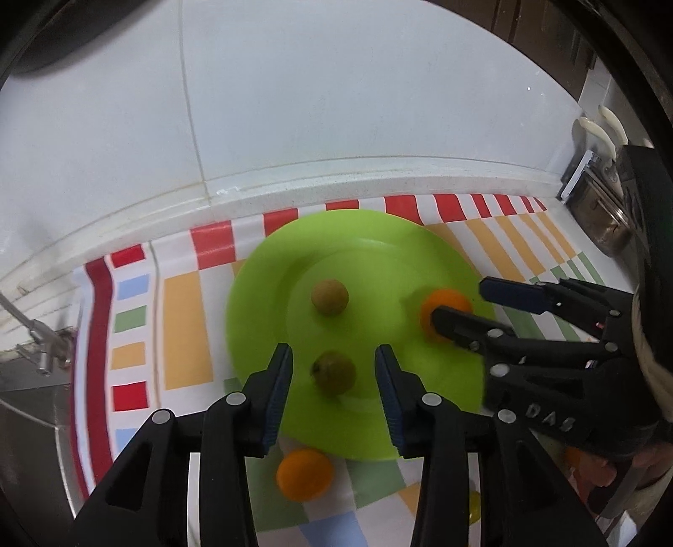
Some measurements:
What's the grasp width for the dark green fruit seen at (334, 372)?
2.7 cm

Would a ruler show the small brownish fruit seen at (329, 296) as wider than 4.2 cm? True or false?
false

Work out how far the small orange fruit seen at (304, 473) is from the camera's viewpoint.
11.4 cm

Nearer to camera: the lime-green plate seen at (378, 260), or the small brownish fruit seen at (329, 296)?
the small brownish fruit

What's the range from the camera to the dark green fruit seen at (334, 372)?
15.1 cm

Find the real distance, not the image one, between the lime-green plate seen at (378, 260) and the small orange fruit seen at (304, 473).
18.3 cm

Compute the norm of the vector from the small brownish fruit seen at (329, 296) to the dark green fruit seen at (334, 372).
5.7 cm

